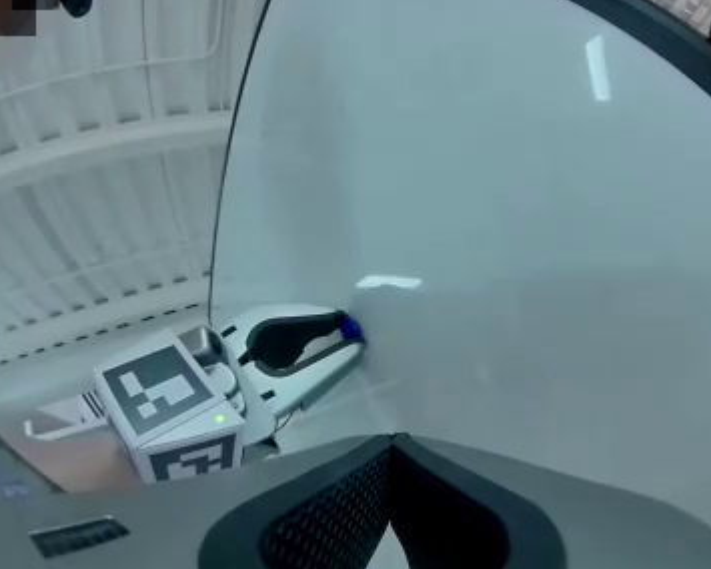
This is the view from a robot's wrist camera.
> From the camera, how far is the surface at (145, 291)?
about 277.3 cm
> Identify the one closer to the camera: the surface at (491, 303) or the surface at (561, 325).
the surface at (561, 325)
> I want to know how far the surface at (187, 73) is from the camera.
about 145.8 cm
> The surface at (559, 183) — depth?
about 13.2 cm
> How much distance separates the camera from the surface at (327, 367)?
about 23.9 cm
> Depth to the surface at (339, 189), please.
about 30.1 cm
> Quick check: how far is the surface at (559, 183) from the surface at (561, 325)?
about 7.7 cm
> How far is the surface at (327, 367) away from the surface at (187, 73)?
about 202.5 cm
